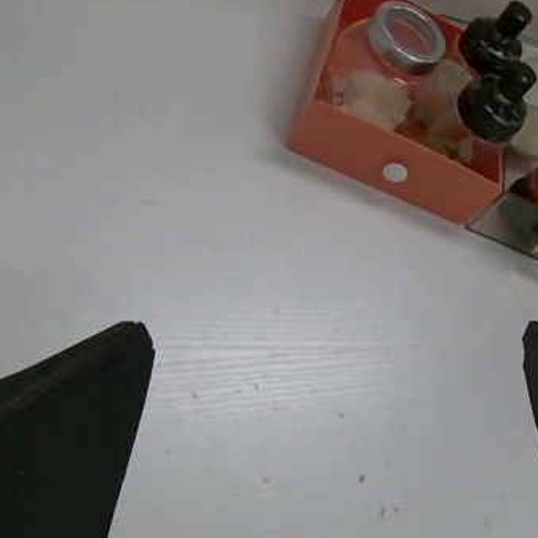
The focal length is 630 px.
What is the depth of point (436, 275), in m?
0.550
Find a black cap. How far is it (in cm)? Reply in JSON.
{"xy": [518, 16], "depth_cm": 53.2}
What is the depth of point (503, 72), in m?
0.514
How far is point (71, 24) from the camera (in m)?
0.493
